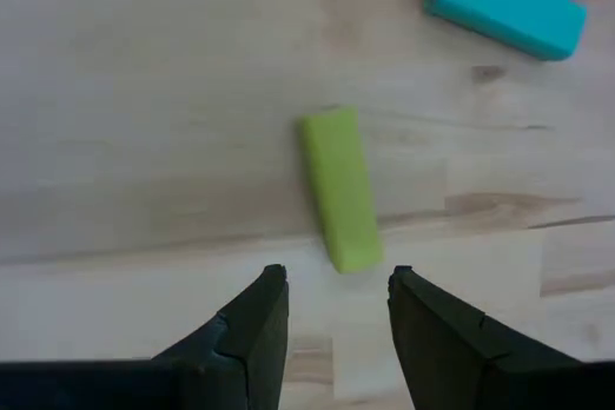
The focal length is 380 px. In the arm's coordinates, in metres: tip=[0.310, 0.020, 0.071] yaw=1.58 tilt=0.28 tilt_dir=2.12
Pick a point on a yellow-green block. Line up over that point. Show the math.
Yellow-green block: at (329, 127)
Going straight down, the gripper lands at: (287, 222)
Gap right in the image: about 0.016 m
Gap up in the image: about 0.045 m
Image right, in the arm's axes = (cos(yaw), sin(yaw)) = (cos(1.58), sin(1.58)) = (-0.009, 1.000)
Image up, in the arm's axes = (-sin(yaw), cos(yaw)) = (-1.000, -0.009)
Move = gap right * image right + gap up * image up = 0.016 * (-0.009, 1.000) + 0.045 * (-1.000, -0.009) = (-0.045, 0.016) m
New position = tip + move = (0.310, 0.020) + (-0.045, 0.016) = (0.265, 0.036) m
Distance to move = sqrt((-0.045)^2 + 0.016^2) = 0.048 m
Already lined up (within 0.02 m)? 0.048 >= 0.02, so no
